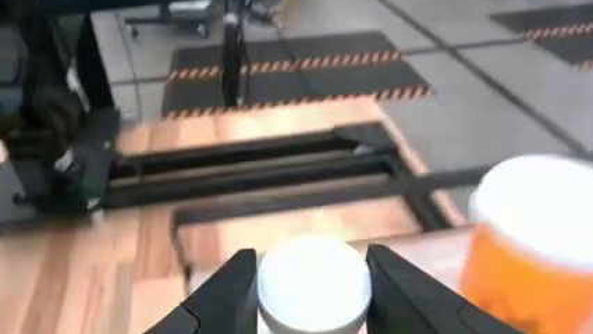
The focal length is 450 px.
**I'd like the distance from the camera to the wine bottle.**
This photo doesn't show any wine bottle.

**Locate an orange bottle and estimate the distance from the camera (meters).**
column 551, row 258, 0.13 m

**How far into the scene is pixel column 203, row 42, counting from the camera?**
It's 3.18 m away.

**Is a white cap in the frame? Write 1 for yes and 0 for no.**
1

